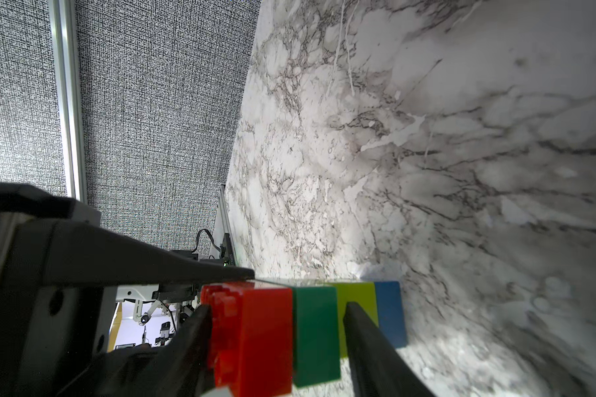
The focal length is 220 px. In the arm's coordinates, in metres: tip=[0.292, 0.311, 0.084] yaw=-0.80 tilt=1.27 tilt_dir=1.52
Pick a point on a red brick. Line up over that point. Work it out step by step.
Red brick: at (263, 330)
Where the gripper would land: (377, 310)
Error right in the picture ≈ 0.014 m (measured parallel to the ground, though from here the point appears left of the landing spot)
Error up in the picture ≈ 0.000 m
Picture right, in the arm's axes = (cos(yaw), sin(yaw)) = (cos(-0.80), sin(-0.80)) = (0.697, -0.717)
Picture up, in the arm's axes = (-sin(yaw), cos(yaw)) = (0.717, 0.697)
Move = error right × picture right + error up × picture up = 0.014 × (0.697, -0.717) + 0.000 × (0.717, 0.697) = (0.010, -0.010) m
New position = tip + move = (0.292, 0.311) + (0.010, -0.010) = (0.302, 0.301) m
Length of the move = √(0.010² + (-0.010)²) = 0.014 m
Lined up already (within 0.02 m)? 0.014 < 0.02, so yes
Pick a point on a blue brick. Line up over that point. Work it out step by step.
Blue brick: at (388, 309)
Where the gripper would land: (377, 310)
Error right in the picture ≈ 0.000 m
Error up in the picture ≈ 0.000 m
Picture right, in the arm's axes = (cos(yaw), sin(yaw)) = (cos(-0.80), sin(-0.80)) = (0.697, -0.717)
Picture up, in the arm's axes = (-sin(yaw), cos(yaw)) = (0.717, 0.697)
Move = error right × picture right + error up × picture up = 0.000 × (0.697, -0.717) + 0.000 × (0.717, 0.697) = (0.000, 0.000) m
New position = tip + move = (0.292, 0.311) + (0.000, 0.000) = (0.292, 0.311) m
Length of the move = √(0.000² + 0.000²) = 0.000 m
Lined up already (within 0.02 m)? 0.000 < 0.02, so yes
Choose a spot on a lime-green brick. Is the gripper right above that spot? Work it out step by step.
Lime-green brick: at (359, 292)
Where the gripper would land: (377, 310)
Error right in the picture ≈ 0.001 m
Error up in the picture ≈ 0.009 m
Picture right, in the arm's axes = (cos(yaw), sin(yaw)) = (cos(-0.80), sin(-0.80)) = (0.697, -0.717)
Picture up, in the arm's axes = (-sin(yaw), cos(yaw)) = (0.717, 0.697)
Move = error right × picture right + error up × picture up = 0.001 × (0.697, -0.717) + 0.009 × (0.717, 0.697) = (0.007, 0.006) m
New position = tip + move = (0.292, 0.311) + (0.007, 0.006) = (0.299, 0.317) m
Length of the move = √(0.007² + 0.006²) = 0.009 m
Lined up (within 0.02 m)? 0.009 < 0.02, so yes
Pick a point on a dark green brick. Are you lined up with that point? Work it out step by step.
Dark green brick: at (314, 330)
Where the gripper would land: (377, 310)
Error right in the picture ≈ 0.016 m (measured parallel to the ground, though from here the point appears left of the landing spot)
Error up in the picture ≈ -0.001 m
Picture right, in the arm's axes = (cos(yaw), sin(yaw)) = (cos(-0.80), sin(-0.80)) = (0.697, -0.717)
Picture up, in the arm's axes = (-sin(yaw), cos(yaw)) = (0.717, 0.697)
Move = error right × picture right + error up × picture up = 0.016 × (0.697, -0.717) + (-0.001) × (0.717, 0.697) = (0.010, -0.012) m
New position = tip + move = (0.292, 0.311) + (0.010, -0.012) = (0.302, 0.299) m
Length of the move = √(0.010² + (-0.012)²) = 0.016 m
Lined up (within 0.02 m)? 0.016 < 0.02, so yes
